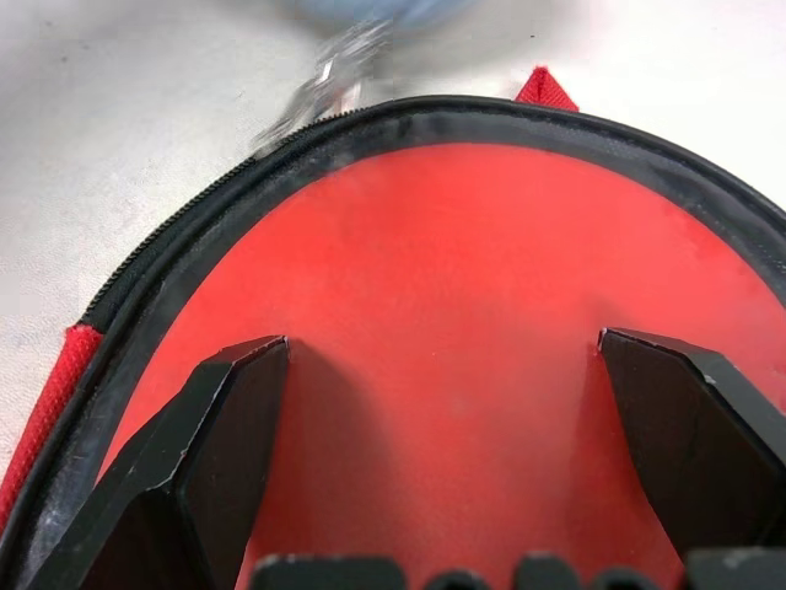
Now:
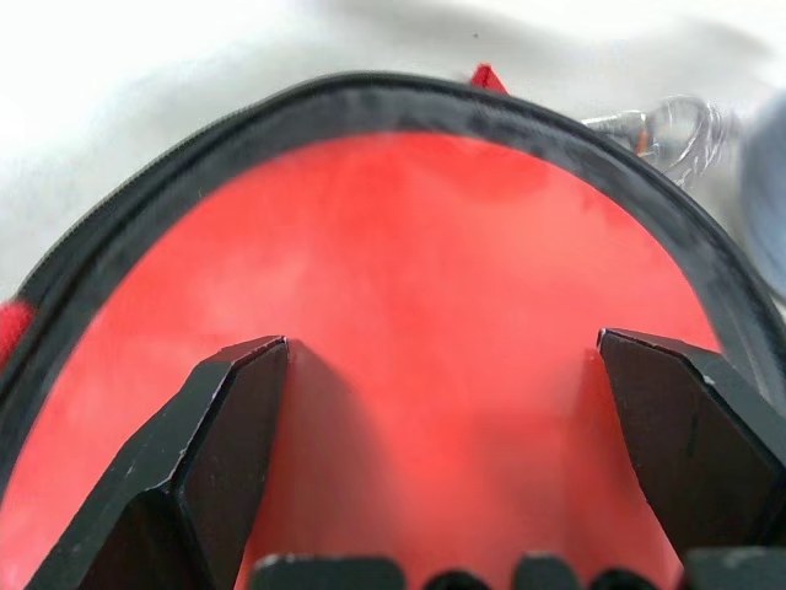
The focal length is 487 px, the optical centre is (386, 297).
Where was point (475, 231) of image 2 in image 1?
[565, 228]
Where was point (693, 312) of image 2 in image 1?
out of view
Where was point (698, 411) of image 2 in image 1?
on the gripper
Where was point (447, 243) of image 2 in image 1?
[536, 241]
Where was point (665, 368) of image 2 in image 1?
on the gripper
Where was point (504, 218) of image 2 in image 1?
[593, 213]
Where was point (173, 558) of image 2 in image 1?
on the gripper
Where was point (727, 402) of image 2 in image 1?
on the gripper
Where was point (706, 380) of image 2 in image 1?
on the gripper
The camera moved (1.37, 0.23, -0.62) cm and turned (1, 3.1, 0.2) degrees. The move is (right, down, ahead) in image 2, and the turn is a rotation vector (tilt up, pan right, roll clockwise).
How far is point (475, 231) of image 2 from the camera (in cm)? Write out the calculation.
Match in image 1: (565, 228)
Lens distortion: small
Corrected for the turn = (565, 228) rotated by (-1, -3.1, -0.2) degrees = (535, 237)
Parallax in x = 535 - 475 = 60 px
Pixels from centre = 535 - 386 = 149 px
Depth = (focal length * move right - pixels from centre * move ahead) / parallax = (487 * 1.37 - 149 * (-0.62)) / 60 = (667.19 - (-92.38)) / 60 = 759.57 / 60 = 12.7 cm
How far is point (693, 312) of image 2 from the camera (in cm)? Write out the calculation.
Match in image 1: out of view, so can't triangulate
Depth by eye ≈ 12.5 cm
